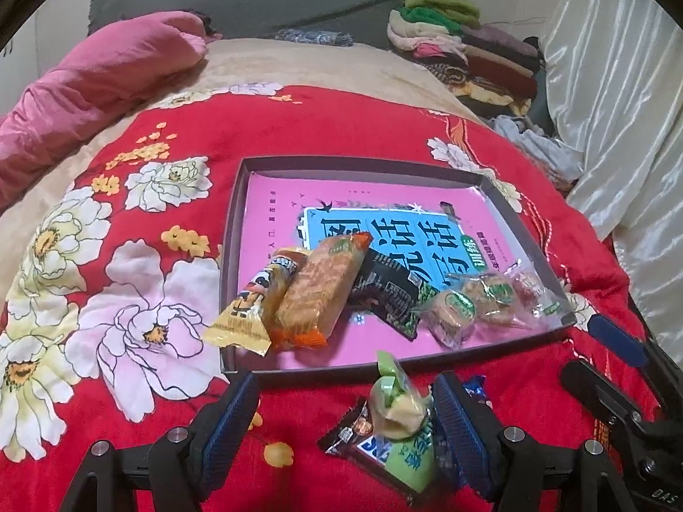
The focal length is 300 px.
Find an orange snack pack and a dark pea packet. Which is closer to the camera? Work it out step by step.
Orange snack pack: at (311, 307), depth ≈ 17.1 cm
Dark pea packet: at (388, 290), depth ≈ 20.5 cm
Comparison: 17.1 < 20.5
Closer to the camera: orange snack pack
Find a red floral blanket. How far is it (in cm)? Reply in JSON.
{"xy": [101, 352], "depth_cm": 14.9}
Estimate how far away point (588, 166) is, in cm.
103.1
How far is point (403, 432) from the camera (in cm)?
15.3
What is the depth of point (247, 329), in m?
0.153
